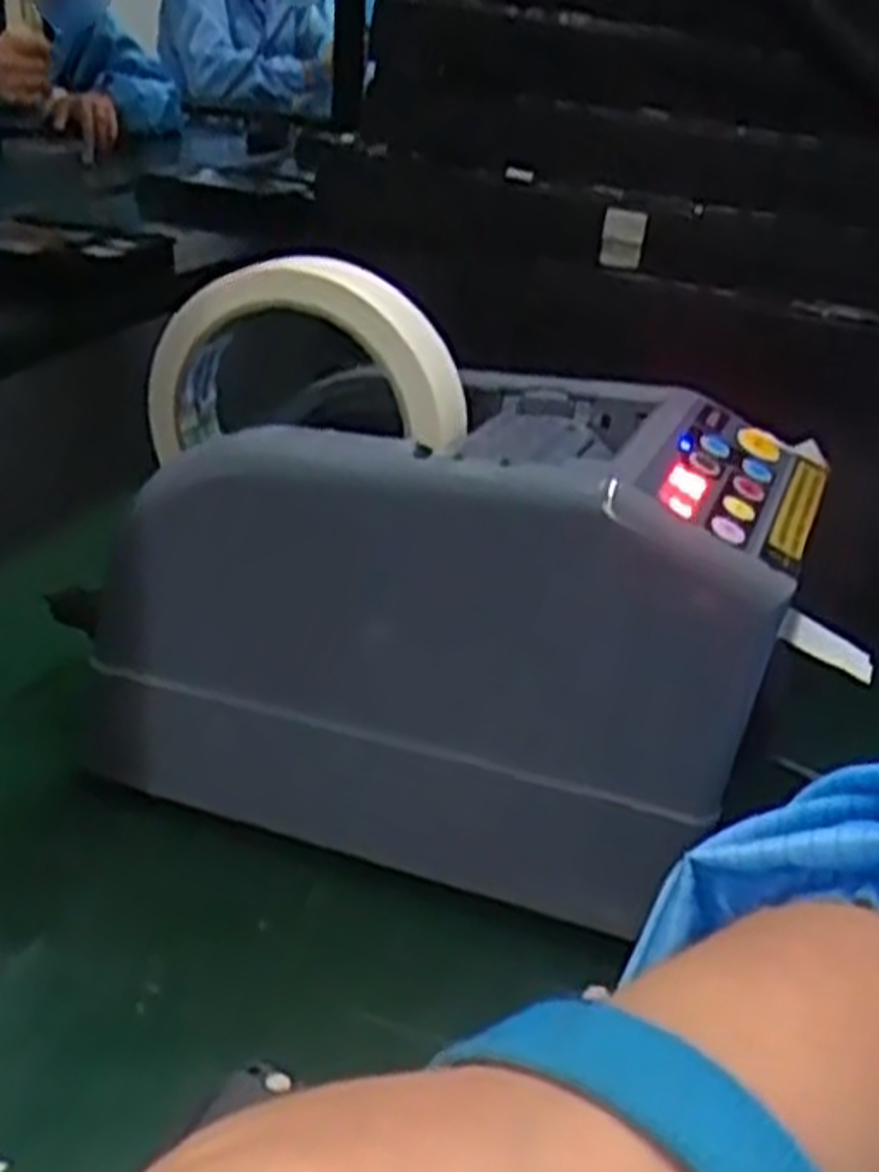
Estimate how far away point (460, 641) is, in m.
0.32
